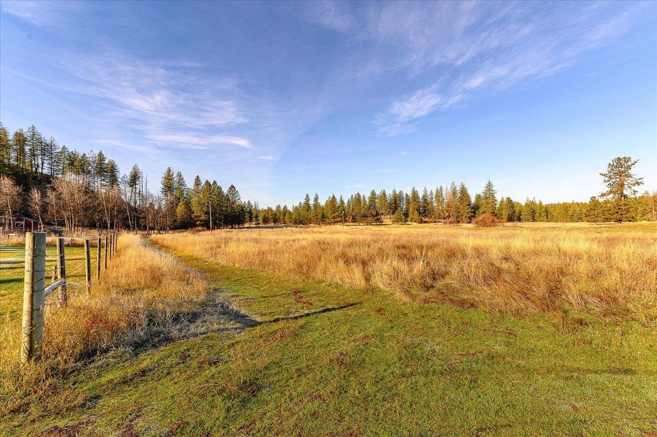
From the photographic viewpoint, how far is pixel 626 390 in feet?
8.70

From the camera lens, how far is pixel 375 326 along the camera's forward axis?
14.9 feet

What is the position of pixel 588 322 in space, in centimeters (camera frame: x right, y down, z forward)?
(486, 193, 445)

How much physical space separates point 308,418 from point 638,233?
88.8ft

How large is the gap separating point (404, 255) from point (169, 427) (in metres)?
9.28

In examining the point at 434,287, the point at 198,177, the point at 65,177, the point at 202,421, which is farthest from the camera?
the point at 198,177

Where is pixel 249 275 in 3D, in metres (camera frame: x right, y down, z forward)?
(-3.13, 2.25, 9.48)

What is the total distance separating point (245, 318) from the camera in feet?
16.5

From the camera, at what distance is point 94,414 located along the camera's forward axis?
2395 mm

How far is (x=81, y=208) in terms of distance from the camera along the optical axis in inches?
1278

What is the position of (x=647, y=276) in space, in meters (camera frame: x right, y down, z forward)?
(7.39, 1.36, 5.53)

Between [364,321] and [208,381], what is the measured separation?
289 cm

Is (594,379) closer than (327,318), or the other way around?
(594,379)

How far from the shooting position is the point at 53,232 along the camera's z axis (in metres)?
25.1

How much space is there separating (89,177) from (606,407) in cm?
8486

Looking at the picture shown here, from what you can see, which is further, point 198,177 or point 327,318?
point 198,177

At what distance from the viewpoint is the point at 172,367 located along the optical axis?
3.25 metres

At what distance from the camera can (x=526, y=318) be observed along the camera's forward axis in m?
4.69

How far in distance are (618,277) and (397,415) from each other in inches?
280

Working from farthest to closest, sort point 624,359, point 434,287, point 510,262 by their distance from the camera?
point 510,262 → point 434,287 → point 624,359

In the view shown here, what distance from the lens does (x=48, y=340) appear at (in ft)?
10.7

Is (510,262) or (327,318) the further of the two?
(510,262)

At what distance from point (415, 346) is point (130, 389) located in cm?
380
